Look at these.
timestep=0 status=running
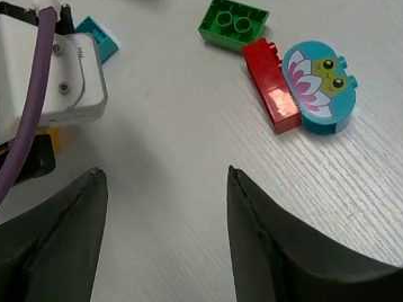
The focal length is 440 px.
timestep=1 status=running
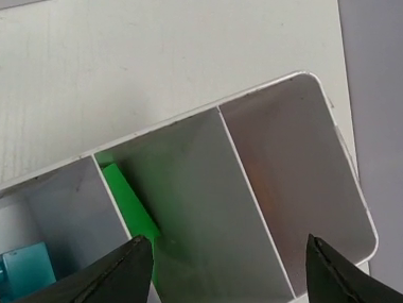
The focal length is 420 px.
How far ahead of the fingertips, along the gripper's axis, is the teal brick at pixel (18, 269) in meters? 0.01 m
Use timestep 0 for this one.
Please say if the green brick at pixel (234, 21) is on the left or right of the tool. right
